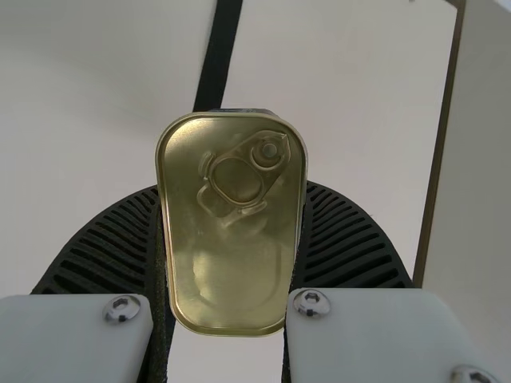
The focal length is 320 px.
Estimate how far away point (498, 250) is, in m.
0.47
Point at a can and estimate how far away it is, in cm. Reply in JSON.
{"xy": [231, 167], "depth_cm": 10.8}
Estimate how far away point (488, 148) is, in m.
0.45
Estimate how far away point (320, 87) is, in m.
0.34
